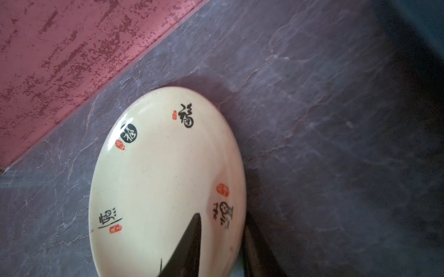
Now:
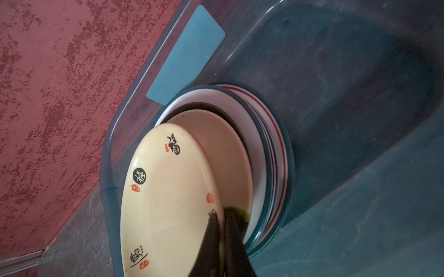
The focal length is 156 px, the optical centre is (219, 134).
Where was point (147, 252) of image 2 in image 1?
moved
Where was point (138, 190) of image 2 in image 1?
moved
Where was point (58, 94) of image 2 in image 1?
out of view
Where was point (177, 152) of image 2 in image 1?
moved
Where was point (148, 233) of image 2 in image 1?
moved
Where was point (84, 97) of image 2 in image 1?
out of view
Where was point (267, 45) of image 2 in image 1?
out of view
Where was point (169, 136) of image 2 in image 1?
moved
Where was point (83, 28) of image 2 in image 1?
out of view
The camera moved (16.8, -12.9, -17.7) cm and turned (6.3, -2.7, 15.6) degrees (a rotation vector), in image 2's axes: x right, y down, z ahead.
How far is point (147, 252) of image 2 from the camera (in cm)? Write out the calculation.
Match in image 1: it moved, so can't triangulate
Depth by eye ≈ 14.4 cm
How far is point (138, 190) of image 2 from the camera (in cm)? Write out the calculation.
Match in image 1: it moved, so can't triangulate
Depth by eye ≈ 16.3 cm
